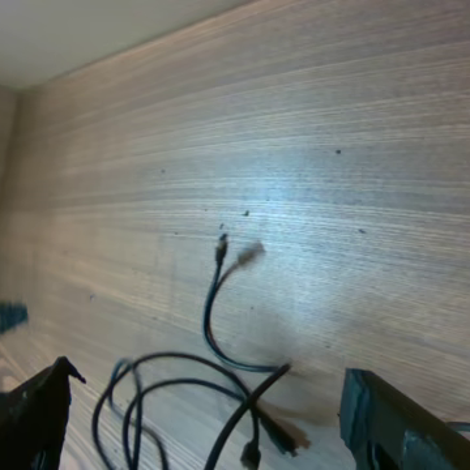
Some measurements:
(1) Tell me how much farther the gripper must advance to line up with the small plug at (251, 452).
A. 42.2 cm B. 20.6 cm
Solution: B. 20.6 cm
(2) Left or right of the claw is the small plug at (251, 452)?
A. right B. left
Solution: A. right
